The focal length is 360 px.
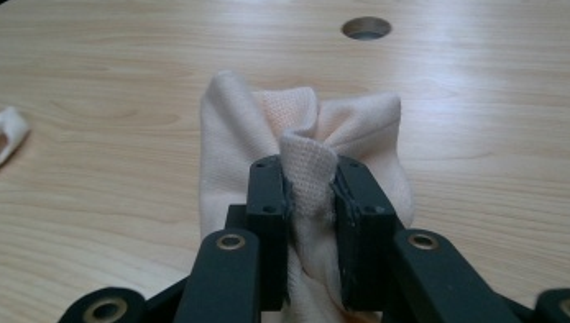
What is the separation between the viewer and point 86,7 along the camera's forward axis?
48.6 cm

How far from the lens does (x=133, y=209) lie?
230 mm

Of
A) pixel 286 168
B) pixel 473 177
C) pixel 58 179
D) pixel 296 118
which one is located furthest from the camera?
pixel 58 179

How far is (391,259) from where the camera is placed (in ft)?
0.238

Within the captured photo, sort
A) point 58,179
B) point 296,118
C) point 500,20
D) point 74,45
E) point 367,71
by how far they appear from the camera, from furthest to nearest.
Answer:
1. point 74,45
2. point 500,20
3. point 367,71
4. point 58,179
5. point 296,118

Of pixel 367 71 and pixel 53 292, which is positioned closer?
pixel 53 292

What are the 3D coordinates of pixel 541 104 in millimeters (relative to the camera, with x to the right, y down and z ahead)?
(181, -40, 255)

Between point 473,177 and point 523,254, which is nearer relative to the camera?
point 523,254

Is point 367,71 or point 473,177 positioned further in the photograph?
point 367,71

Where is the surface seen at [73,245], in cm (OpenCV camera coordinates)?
(-13.1, 5.2, 21.5)

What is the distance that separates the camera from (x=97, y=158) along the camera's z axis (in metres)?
0.268

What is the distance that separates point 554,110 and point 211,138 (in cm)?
24.4

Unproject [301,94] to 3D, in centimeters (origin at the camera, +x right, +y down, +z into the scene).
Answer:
(0.6, -2.5, 13.3)

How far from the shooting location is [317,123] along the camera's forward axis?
124 millimetres

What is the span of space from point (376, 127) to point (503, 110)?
0.176 meters

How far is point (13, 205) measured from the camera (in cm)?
24.3

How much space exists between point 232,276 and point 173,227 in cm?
16.9

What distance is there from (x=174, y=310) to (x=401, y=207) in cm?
8.6

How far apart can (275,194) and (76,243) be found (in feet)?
0.617

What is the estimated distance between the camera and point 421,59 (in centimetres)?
30.8

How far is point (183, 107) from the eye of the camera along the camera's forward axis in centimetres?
30.1

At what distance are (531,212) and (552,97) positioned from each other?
109 millimetres

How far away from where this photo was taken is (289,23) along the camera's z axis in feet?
1.257
